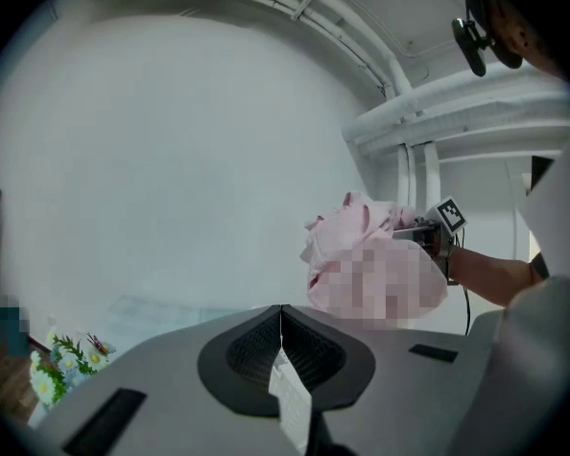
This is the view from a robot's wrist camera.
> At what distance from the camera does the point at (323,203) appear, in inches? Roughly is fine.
34 in
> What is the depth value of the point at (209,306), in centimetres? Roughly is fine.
57 cm
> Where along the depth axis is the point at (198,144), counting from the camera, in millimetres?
538 mm
